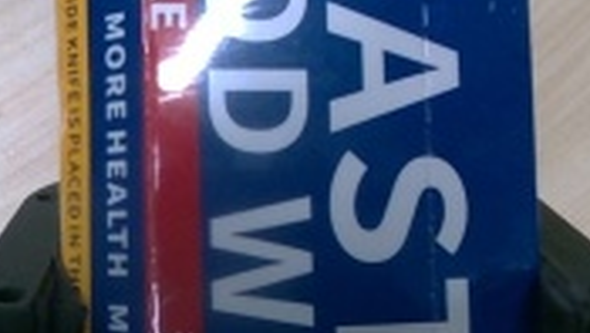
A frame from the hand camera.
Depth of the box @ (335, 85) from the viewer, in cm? 6.8 centimetres
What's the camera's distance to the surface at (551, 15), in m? 0.237 metres
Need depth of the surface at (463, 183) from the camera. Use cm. 7.0 centimetres
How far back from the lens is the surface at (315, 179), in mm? 67 millimetres
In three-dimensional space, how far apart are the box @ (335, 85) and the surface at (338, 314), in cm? 2.1 centimetres
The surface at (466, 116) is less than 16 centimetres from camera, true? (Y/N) Y
